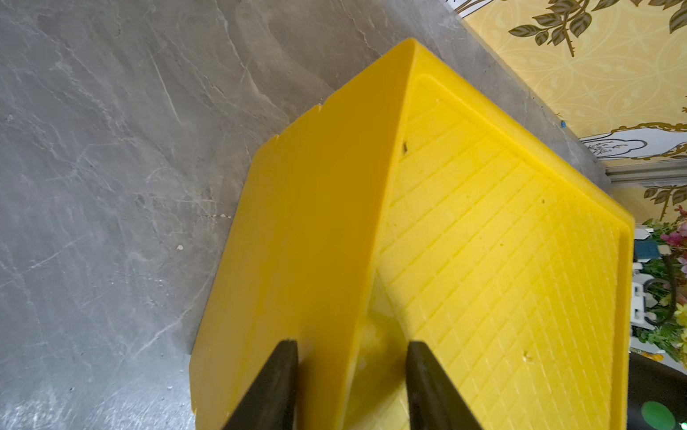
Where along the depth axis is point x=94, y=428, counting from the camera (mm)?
It's about 235 mm away.
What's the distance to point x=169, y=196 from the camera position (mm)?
Roughly 254 mm from the viewpoint.
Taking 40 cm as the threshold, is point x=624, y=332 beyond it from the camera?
no
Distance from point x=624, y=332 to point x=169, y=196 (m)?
They're about 0.330 m apart.
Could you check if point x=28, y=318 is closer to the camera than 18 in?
yes
